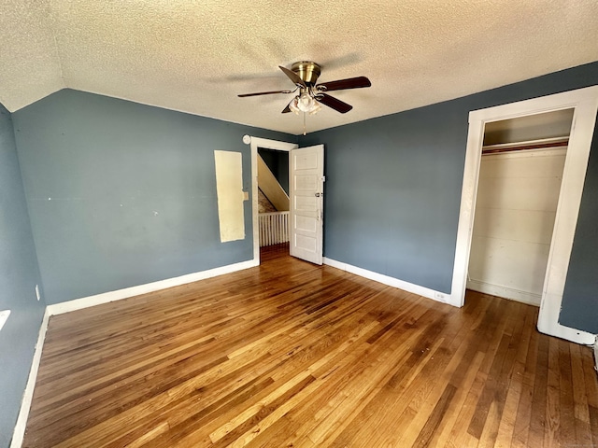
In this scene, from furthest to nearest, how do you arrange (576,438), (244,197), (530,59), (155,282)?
(244,197), (155,282), (530,59), (576,438)

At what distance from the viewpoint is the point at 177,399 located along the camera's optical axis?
151 centimetres

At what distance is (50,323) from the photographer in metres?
2.35

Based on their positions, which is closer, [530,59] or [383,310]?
[530,59]

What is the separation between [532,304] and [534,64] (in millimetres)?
2626

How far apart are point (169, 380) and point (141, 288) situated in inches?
68.7

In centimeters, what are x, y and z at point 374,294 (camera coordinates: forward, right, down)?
(306, 102, 96)

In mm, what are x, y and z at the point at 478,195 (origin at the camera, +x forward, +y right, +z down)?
(3131, 2495, -395)

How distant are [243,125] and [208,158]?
0.82 metres

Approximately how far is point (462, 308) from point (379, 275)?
108 centimetres

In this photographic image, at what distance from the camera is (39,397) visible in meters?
1.53

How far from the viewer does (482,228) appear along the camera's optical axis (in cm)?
314

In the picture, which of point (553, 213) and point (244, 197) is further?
point (244, 197)

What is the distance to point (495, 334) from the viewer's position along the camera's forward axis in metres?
2.21

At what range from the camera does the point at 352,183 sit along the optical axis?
373 centimetres

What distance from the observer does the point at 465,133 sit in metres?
2.54

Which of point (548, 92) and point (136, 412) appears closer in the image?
point (136, 412)

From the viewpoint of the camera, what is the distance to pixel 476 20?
138 cm

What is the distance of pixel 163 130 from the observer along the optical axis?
2982 mm

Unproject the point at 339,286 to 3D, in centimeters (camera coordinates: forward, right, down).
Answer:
(332, 60, 91)

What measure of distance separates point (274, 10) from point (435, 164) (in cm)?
243

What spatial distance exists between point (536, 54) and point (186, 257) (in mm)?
4234

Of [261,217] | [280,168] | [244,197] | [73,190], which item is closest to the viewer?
[73,190]
